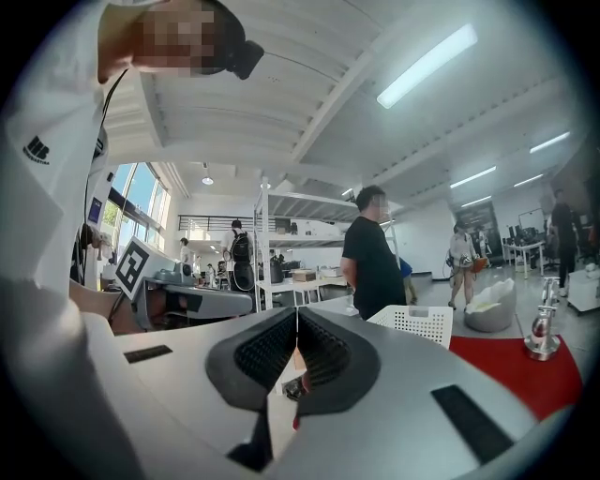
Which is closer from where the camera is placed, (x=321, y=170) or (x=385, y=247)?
(x=385, y=247)

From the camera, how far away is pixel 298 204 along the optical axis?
1.638 m

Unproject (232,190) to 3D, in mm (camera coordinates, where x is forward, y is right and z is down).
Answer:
(7236, -3617, -2646)

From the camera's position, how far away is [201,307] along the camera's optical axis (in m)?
0.128

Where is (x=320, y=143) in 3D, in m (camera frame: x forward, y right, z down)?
(1.976, 0.350, -1.494)

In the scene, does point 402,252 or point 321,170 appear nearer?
point 321,170

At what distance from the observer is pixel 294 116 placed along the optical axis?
1.497m

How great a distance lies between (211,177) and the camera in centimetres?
585.3

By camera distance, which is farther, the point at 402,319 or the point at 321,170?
the point at 321,170

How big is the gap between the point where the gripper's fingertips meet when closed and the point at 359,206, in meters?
1.230

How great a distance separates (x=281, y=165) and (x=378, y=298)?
2.189 m

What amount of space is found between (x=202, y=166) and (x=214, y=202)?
241.5 cm

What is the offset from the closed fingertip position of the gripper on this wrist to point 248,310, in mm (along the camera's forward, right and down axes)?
(44, -51, 33)

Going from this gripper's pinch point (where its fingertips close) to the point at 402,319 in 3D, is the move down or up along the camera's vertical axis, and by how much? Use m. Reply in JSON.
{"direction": "down", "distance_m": 0.277}

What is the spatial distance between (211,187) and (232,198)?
52.50 inches

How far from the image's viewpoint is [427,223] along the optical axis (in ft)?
13.182

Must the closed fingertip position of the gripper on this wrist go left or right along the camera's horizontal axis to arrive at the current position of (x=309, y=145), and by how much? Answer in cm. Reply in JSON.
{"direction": "right", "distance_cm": 17.2}

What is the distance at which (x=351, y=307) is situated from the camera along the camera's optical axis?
1538mm

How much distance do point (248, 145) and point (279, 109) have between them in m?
0.742

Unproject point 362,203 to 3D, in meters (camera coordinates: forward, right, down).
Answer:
(1.118, 0.545, -0.292)

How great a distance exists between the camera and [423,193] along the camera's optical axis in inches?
134.33

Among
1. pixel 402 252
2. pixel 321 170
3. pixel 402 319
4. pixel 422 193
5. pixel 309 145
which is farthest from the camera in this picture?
pixel 402 252

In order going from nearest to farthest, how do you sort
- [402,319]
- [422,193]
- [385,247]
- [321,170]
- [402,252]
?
[402,319] → [385,247] → [321,170] → [422,193] → [402,252]

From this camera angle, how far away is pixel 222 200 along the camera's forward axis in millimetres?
7231

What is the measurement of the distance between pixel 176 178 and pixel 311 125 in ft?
22.451

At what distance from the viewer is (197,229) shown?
661.4cm

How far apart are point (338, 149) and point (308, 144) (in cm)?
67.5
